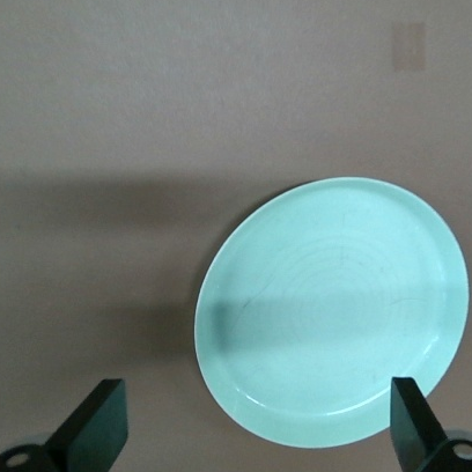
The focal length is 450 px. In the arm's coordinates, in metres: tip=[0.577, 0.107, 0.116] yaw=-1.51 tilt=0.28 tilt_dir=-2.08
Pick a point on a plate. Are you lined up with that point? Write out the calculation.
Plate: at (333, 294)
Spot straight below the gripper: (225, 277)
Gap right in the picture ≈ 0.071 m
Gap up in the picture ≈ -0.020 m
Picture right, in the arm's axes = (cos(yaw), sin(yaw)) = (cos(-1.51), sin(-1.51)) = (0.061, -0.998)
Picture up, in the arm's axes = (-sin(yaw), cos(yaw)) = (0.998, 0.061)
Move = gap right × picture right + gap up × picture up = 0.071 × (0.061, -0.998) + (-0.020) × (0.998, 0.061) = (-0.016, -0.072) m
Target = tip + move = (0.577, 0.107) + (-0.016, -0.072) = (0.561, 0.035) m
Distance to move = √((-0.016)² + (-0.072)²) = 0.074 m
Lined up (within 0.02 m)? 0.074 ≥ 0.02, so no
